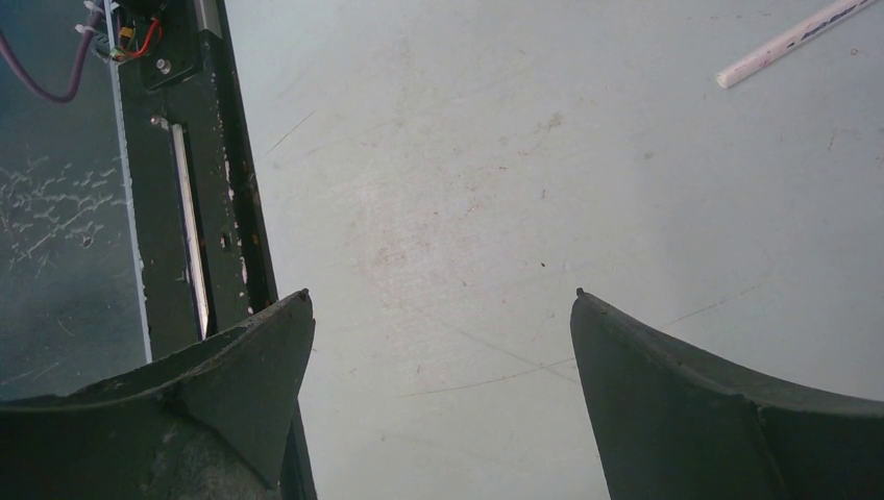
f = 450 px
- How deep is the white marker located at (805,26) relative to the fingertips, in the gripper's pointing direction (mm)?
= 217
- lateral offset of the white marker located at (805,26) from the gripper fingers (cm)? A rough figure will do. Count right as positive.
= 24
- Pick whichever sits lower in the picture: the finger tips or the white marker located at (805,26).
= the finger tips
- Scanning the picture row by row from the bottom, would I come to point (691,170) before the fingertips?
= no
